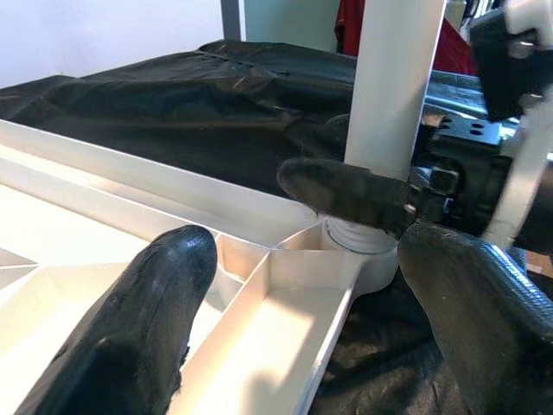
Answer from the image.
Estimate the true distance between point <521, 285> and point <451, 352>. 2.4cm
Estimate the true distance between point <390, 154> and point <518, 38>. 7.4cm
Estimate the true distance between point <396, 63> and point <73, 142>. 25.0cm
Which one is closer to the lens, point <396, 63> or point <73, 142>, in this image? point <396, 63>
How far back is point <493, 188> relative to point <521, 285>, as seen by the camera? 8.6cm
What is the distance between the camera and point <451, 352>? 7.9cm
